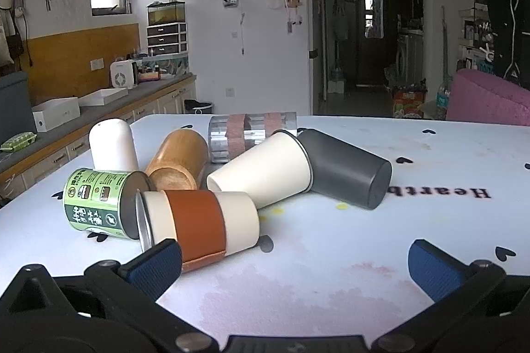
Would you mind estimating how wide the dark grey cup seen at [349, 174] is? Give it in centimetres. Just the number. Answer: 7
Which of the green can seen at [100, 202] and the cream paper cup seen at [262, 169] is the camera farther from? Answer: cream paper cup
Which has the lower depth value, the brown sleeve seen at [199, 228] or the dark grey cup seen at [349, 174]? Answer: brown sleeve
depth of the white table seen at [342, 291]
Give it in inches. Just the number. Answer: 11
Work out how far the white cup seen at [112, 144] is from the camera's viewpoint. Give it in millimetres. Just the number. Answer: 389
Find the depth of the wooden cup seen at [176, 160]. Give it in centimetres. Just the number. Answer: 38
